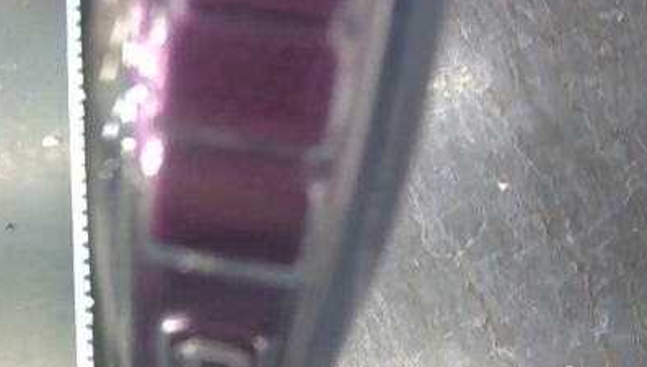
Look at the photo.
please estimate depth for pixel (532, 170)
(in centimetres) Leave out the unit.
37.7
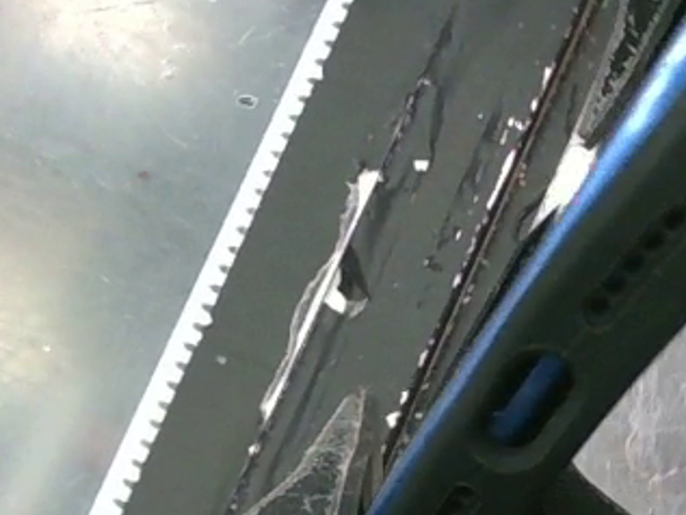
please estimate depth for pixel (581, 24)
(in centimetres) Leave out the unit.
46.7
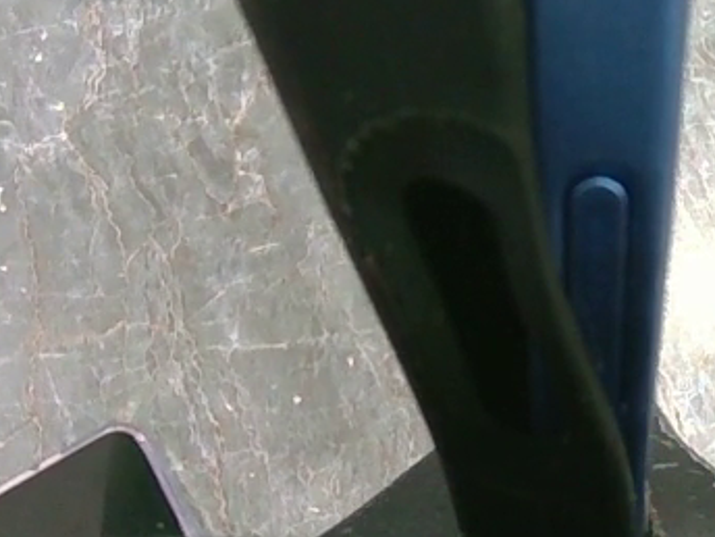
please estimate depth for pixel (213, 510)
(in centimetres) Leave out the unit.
37.6
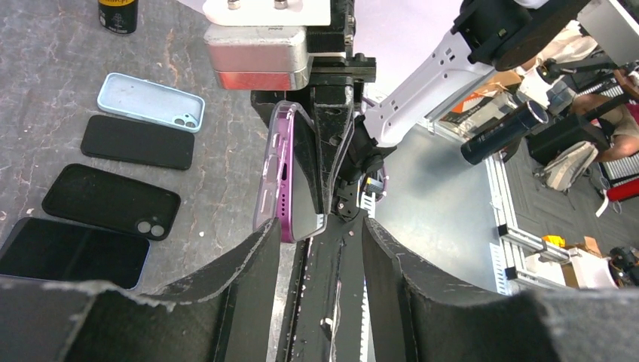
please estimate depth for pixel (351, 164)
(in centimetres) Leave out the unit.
59.4
